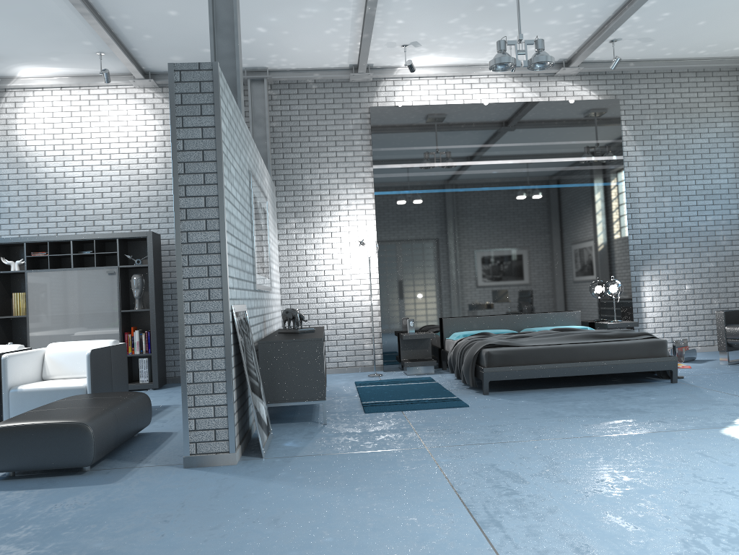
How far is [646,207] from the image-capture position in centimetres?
882

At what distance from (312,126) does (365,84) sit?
923 millimetres

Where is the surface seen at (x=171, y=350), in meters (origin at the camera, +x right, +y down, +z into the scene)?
(-2.58, 0.95, 8.33)

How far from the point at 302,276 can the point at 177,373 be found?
80.6 inches

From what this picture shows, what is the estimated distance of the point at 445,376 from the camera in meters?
7.64

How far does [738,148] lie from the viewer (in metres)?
8.94

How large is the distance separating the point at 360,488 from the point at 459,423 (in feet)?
5.49

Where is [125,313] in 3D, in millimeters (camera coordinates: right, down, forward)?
(-3014, 442, 7918)

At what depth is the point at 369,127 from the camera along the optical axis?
28.2 feet

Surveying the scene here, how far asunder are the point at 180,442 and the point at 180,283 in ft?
4.52

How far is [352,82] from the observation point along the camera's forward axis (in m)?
8.61

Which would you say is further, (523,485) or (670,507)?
(523,485)

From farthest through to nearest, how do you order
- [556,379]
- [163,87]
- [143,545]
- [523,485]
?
[163,87]
[556,379]
[523,485]
[143,545]

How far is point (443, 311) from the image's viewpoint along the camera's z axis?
8.43m

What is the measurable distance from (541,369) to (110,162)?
19.7ft

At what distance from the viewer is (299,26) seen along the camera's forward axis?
7.05 meters

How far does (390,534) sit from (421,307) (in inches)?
230

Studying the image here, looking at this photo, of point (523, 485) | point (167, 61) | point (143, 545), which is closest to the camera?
point (143, 545)

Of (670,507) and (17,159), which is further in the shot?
(17,159)

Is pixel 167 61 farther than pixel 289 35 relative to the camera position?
Yes

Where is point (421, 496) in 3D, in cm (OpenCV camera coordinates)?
(26, 107, 313)

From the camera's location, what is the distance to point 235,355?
164 inches

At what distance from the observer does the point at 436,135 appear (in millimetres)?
8507
